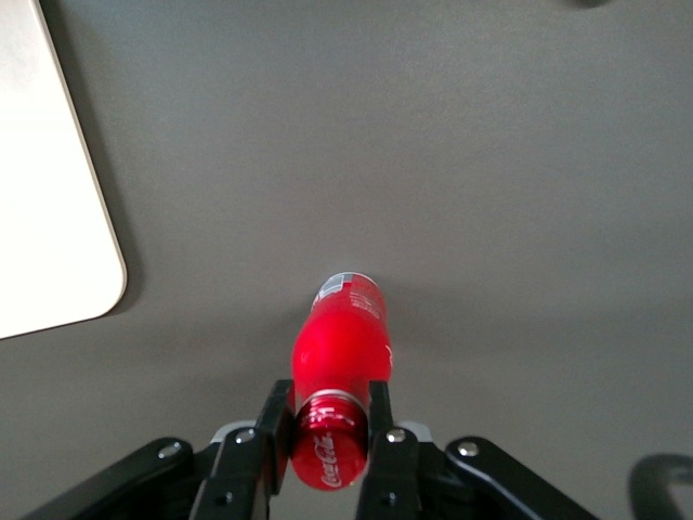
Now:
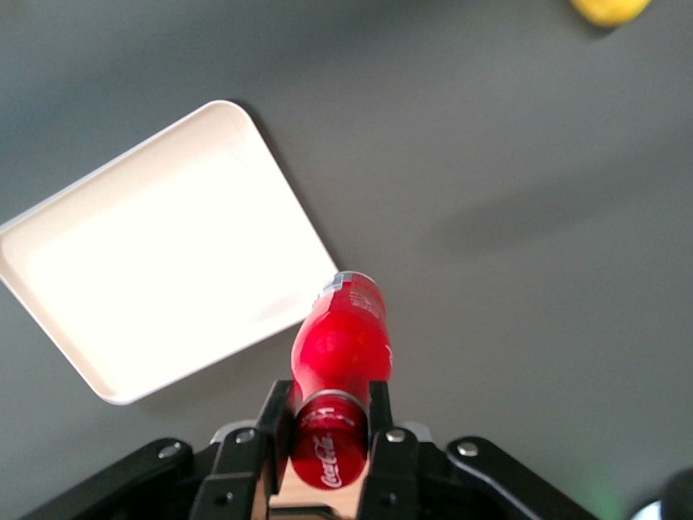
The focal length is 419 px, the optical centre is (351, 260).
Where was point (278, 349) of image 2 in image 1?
[3, 366]
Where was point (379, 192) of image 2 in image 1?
[211, 151]
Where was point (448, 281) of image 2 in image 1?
[293, 321]
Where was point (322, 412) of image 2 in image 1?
moved
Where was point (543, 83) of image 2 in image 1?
[489, 48]
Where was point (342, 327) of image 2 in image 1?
moved
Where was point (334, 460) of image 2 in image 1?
moved
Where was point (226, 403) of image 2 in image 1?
out of view
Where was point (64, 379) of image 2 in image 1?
out of view
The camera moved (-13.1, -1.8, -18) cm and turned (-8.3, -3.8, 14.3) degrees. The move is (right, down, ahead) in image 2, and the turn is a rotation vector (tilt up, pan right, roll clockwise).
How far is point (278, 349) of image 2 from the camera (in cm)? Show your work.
Same point in image 1: (3, 366)
Lens distortion: small
Without the rotation = (3, 366) rotated by (8.3, 3.8, -14.3) degrees = (85, 372)
Parallax in x = 85 - 278 = -193 px
Pixels from centre = 85 - 351 = -266 px
Depth = (focal length · move right - pixels from centre · move ahead) / parallax = (419 · (-13.1) - (-266) · (-18)) / (-193) = (-5488.9 - 4788) / (-193) = -10276.9 / (-193) = 53.2 cm
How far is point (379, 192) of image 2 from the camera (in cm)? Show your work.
Same point in image 1: (211, 151)
Lens distortion: small
Without the rotation = (211, 151) rotated by (8.3, 3.8, -14.3) degrees = (205, 123)
Parallax in x = 205 - 379 = -174 px
Pixels from centre = 205 - 351 = -146 px
Depth = (focal length · move right - pixels from centre · move ahead) / parallax = (419 · (-13.1) - (-146) · (-18)) / (-174) = (-5488.9 - 2628) / (-174) = -8116.9 / (-174) = 46.6 cm
